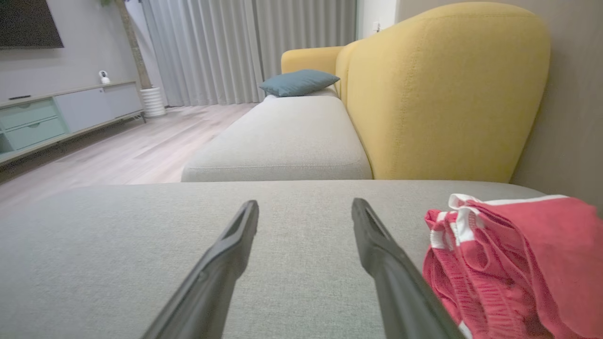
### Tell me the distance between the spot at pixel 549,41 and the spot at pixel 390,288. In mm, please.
635

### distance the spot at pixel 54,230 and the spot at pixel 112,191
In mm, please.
137

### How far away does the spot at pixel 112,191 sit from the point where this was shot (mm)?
479

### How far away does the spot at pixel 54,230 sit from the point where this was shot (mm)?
357

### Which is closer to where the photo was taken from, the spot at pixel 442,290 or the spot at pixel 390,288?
spot at pixel 390,288

